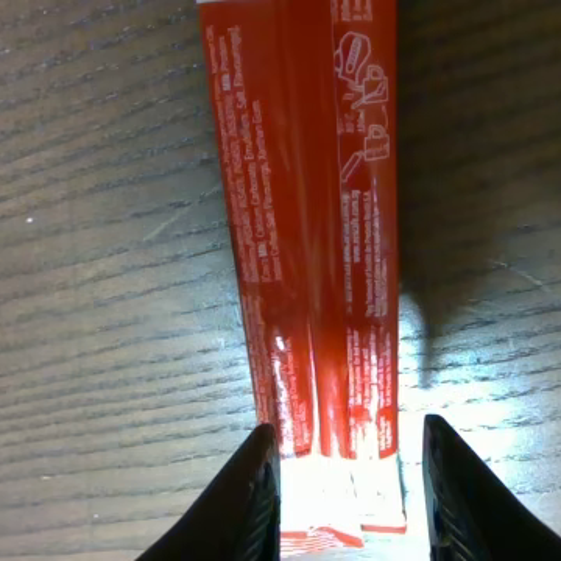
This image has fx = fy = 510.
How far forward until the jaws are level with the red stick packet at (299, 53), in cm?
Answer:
About 1.1 cm, forward only.
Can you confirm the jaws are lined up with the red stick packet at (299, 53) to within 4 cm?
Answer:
No.
